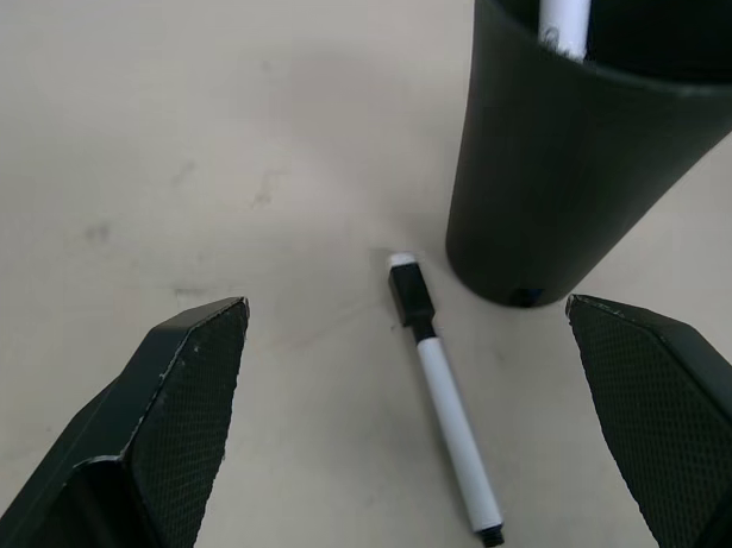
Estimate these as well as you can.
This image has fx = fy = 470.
Does pixel (127, 396) lie farther from the camera than pixel (307, 216)? No
In this picture, how far from the camera is pixel (712, 440)? 0.060 meters
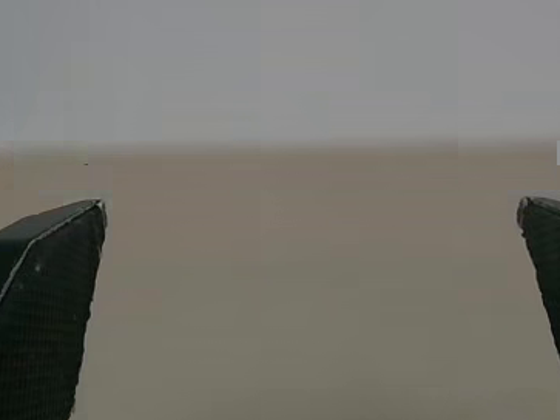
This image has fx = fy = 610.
Does pixel (40, 243) lie farther from the camera than pixel (88, 284)? No
In this picture, how far from the camera is pixel (80, 283)? 0.092 meters
